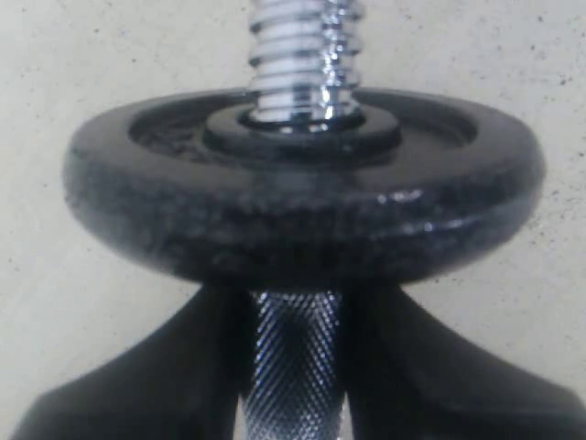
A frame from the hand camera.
Which of the surface at (40, 191) and the surface at (536, 57) is at the front, depth-wise?
Answer:
Of the surface at (40, 191) and the surface at (536, 57), nearest the camera position is the surface at (536, 57).
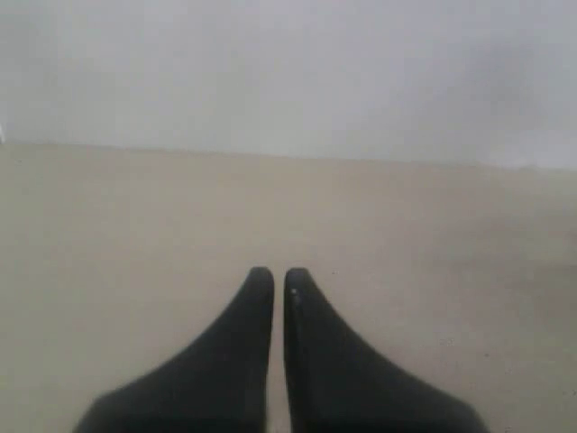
Which of the surface at (520, 299) and the surface at (18, 366) is at the front, depth-wise?
Answer:
Of the surface at (520, 299) and the surface at (18, 366), nearest the camera position is the surface at (18, 366).
